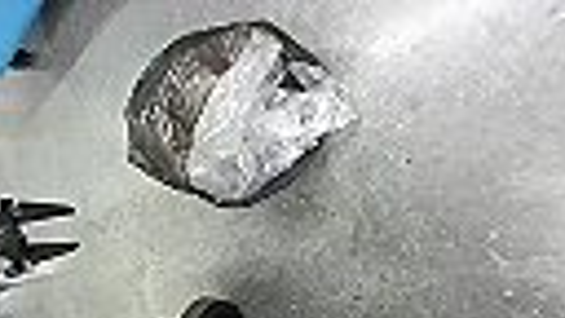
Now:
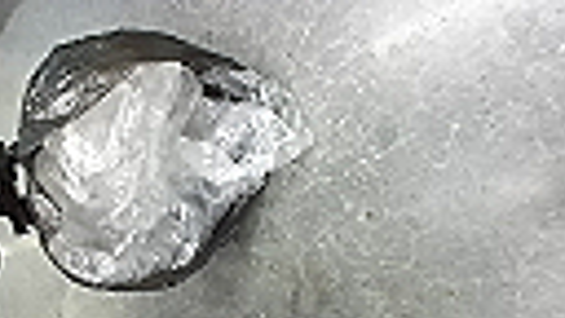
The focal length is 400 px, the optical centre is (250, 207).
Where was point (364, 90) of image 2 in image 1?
[396, 77]
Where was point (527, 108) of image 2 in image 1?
[504, 75]
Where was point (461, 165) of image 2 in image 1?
[466, 117]
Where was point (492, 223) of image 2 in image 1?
[491, 150]
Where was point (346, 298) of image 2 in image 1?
[395, 222]
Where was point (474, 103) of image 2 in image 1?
[471, 76]
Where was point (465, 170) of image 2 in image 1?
[469, 119]
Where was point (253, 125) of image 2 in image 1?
[321, 107]
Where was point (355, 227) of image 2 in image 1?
[397, 170]
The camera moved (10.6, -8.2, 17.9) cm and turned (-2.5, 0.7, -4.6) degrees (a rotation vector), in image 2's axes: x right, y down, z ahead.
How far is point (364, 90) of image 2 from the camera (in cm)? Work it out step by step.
Match in image 1: (396, 77)
Lens distortion: small
Corrected for the turn = (396, 77) rotated by (2.5, -0.7, 4.6) degrees = (403, 70)
Disparity in x = 403 - 364 = 39 px
Pixels from centre = 403 - 250 = 153 px
Depth = (focal length × move right - pixels from centre × move ahead) / disparity = (400 × 10.6 - 153 × 17.9) / 39 = (4240 - 2738.7) / 39 = 1501.3 / 39 = 38.5 cm
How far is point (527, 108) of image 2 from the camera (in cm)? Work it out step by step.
Match in image 1: (504, 75)
Lens distortion: small
Corrected for the turn = (504, 75) rotated by (2.5, -0.7, 4.6) degrees = (511, 77)
Disparity in y = 77 - 108 = -31 px
Pixels from centre = 77 - 207 = -130 px
Depth = (focal length × move down - pixels from centre × move ahead) / disparity = (400 × (-8.2) - (-130) × 17.9) / (-31) = (-3280 - (-2327)) / (-31) = -953 / (-31) = 30.7 cm
